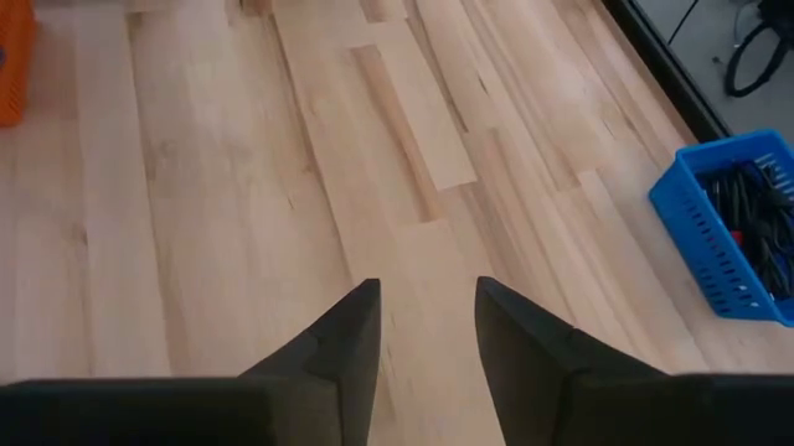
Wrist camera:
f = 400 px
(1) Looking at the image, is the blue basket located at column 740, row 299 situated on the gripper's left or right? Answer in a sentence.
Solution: Relative to the gripper, the blue basket located at column 740, row 299 is on the right.
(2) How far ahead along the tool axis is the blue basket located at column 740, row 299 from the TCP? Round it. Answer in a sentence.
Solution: The fingertips would draw even with the blue basket located at column 740, row 299 after a forward move of 18 centimetres.
